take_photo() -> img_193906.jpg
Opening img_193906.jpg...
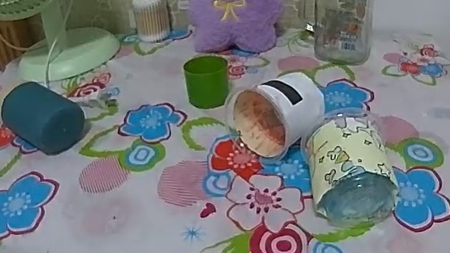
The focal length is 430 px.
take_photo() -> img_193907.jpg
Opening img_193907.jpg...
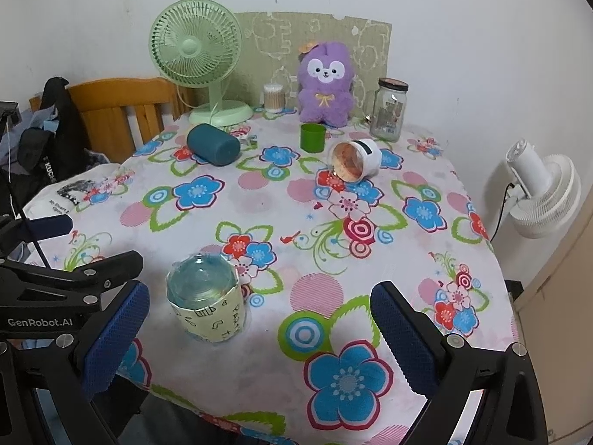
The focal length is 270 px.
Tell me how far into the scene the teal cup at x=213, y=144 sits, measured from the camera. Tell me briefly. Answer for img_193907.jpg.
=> Approximately 46.4 centimeters.
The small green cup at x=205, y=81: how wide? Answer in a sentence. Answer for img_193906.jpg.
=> My estimate is 4.9 centimeters.
